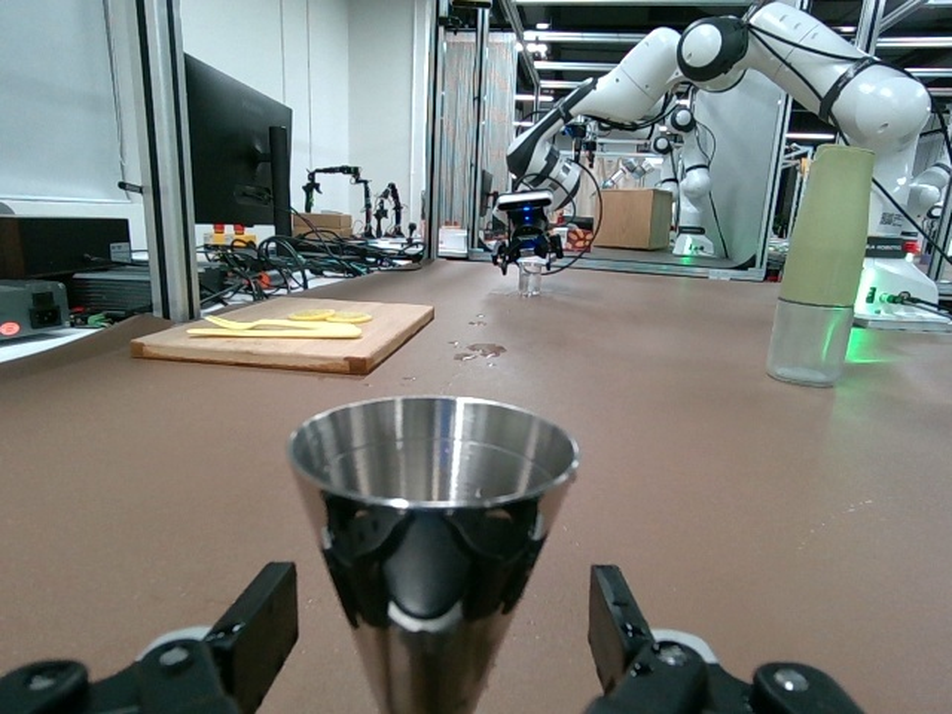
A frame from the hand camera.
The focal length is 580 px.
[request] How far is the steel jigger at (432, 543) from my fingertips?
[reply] about 9.4 centimetres
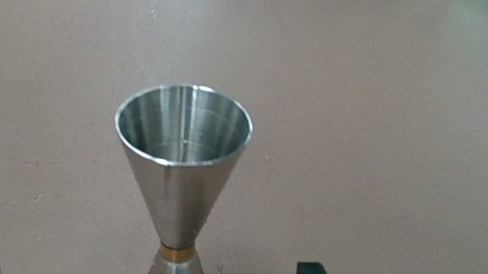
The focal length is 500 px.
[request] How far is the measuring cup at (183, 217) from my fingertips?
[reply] about 2.4 centimetres
